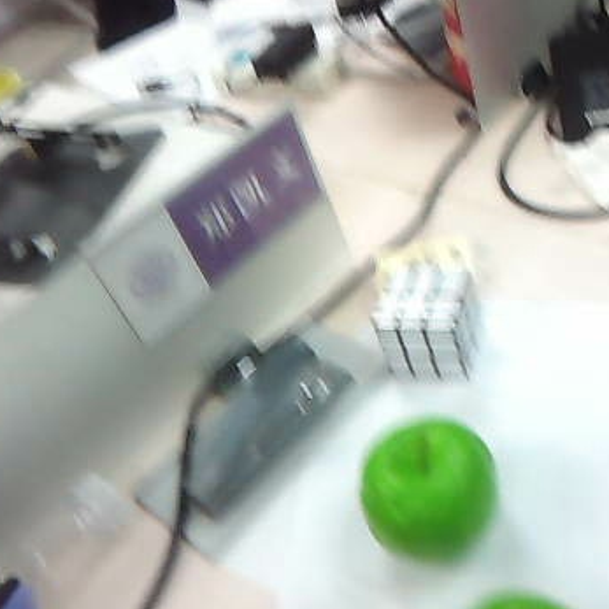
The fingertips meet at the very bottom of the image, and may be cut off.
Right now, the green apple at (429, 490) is 33.7 centimetres from the gripper tips.
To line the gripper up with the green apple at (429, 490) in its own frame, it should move 1.6 centimetres right and 22.6 centimetres down.
